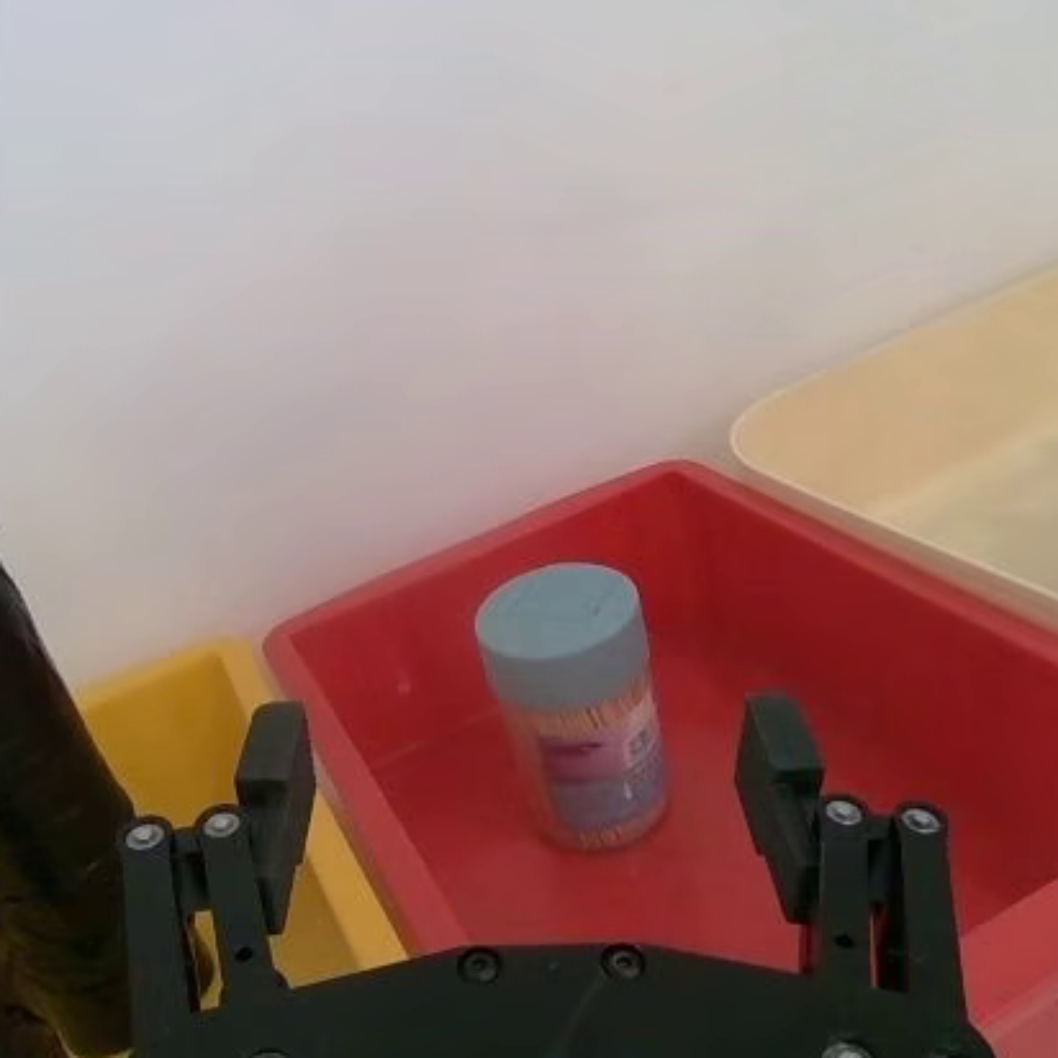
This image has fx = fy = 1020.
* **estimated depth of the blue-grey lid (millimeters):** 298
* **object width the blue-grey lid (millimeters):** 48
